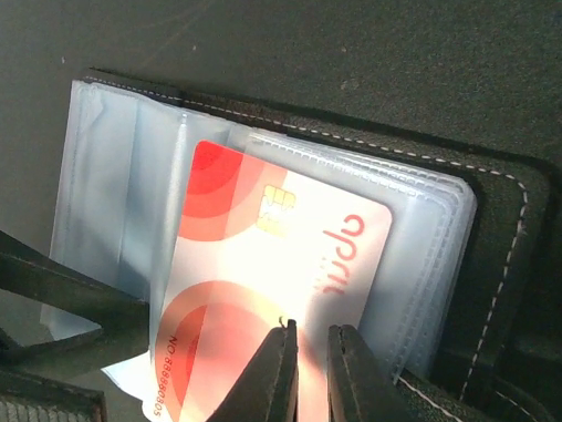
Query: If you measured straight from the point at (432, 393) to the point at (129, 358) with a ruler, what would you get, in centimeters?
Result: roughly 9.6 centimeters
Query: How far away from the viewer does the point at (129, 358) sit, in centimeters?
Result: roughly 13.9 centimeters
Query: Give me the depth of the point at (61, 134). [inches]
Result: roughly 7.1 inches
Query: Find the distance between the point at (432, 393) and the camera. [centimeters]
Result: roughly 7.9 centimeters
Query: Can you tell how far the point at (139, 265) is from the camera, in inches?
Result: roughly 5.5 inches
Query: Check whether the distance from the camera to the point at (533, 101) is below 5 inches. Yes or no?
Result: yes
